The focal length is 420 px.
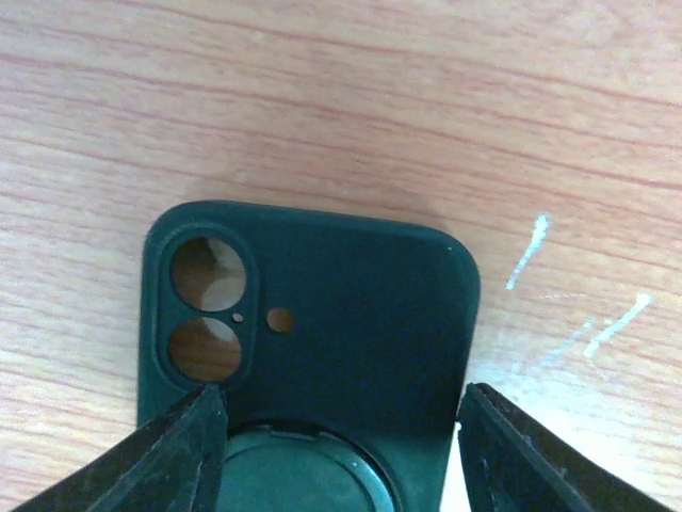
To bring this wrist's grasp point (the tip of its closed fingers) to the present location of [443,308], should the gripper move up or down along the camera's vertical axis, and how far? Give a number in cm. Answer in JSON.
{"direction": "up", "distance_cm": 2.3}

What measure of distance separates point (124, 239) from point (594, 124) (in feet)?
0.374

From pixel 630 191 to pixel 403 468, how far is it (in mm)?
85

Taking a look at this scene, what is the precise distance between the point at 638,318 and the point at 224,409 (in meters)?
0.103

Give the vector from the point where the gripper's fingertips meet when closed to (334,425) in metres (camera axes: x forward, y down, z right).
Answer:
(0.001, 0.004, -0.002)

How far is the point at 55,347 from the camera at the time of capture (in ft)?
0.347

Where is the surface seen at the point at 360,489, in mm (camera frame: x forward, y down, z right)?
(97, 54, 5)

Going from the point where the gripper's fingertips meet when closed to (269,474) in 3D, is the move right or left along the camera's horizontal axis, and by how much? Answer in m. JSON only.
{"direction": "left", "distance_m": 0.017}

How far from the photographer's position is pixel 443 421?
3.81 inches

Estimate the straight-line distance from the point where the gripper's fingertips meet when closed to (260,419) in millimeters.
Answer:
19

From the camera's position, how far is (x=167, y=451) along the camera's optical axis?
0.217 ft

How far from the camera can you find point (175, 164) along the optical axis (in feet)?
0.320

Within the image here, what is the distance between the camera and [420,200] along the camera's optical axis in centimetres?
9.8

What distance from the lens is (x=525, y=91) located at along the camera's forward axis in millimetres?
94

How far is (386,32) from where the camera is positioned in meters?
0.092

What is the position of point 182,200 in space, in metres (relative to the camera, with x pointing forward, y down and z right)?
(0.099, -0.014, -0.037)

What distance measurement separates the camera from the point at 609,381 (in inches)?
4.16

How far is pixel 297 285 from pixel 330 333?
0.043 ft

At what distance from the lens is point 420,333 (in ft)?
0.306

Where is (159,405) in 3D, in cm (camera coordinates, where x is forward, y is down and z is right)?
(9.8, 3.5, -4.2)

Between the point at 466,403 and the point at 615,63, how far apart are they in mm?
83
